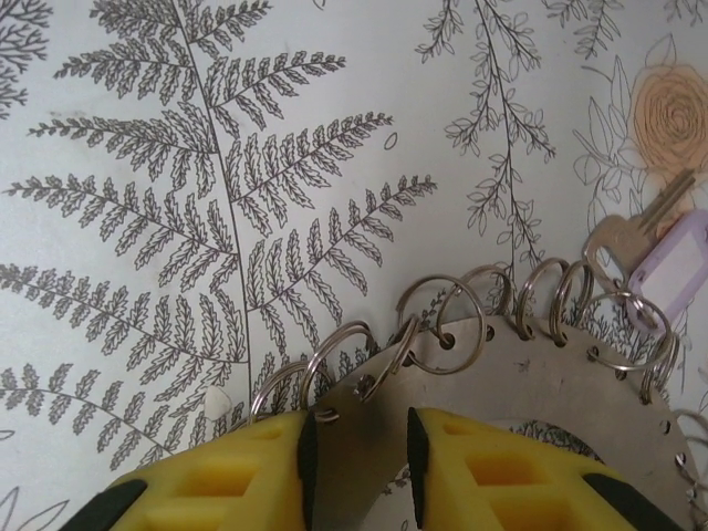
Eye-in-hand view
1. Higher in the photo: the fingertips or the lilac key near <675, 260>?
The lilac key near <675, 260>
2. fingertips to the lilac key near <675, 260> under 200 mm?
Yes
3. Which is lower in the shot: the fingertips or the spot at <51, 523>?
The spot at <51, 523>
